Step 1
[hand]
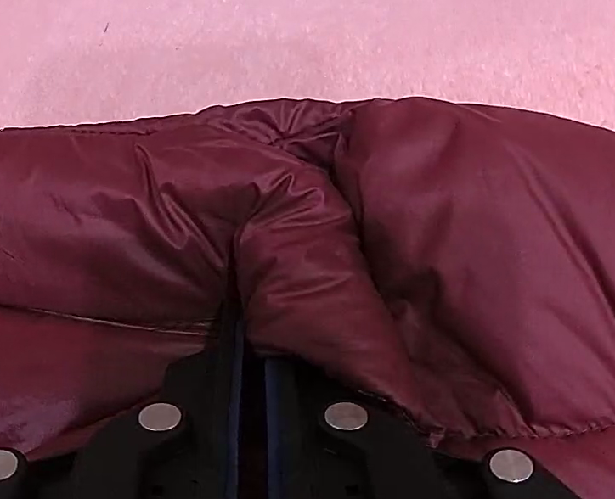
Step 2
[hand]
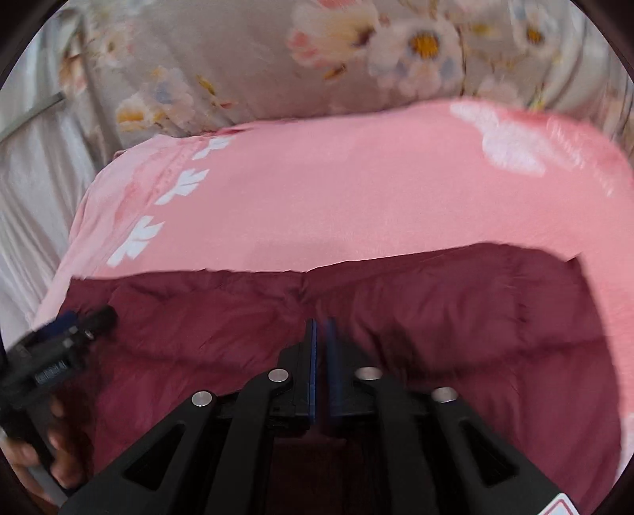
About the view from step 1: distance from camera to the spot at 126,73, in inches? 6.0
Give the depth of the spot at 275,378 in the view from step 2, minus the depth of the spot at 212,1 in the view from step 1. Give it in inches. -3.7
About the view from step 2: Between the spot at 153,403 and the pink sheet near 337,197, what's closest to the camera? spot at 153,403
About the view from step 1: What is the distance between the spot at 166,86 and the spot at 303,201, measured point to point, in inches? 2.8
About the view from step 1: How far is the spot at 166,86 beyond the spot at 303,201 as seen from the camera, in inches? 1.7
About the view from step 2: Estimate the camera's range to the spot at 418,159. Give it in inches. 11.0
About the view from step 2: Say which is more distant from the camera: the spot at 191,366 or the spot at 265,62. spot at 265,62
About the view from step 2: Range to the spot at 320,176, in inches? 12.0
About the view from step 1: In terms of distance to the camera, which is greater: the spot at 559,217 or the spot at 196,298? spot at 196,298
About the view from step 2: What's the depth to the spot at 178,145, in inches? 20.2
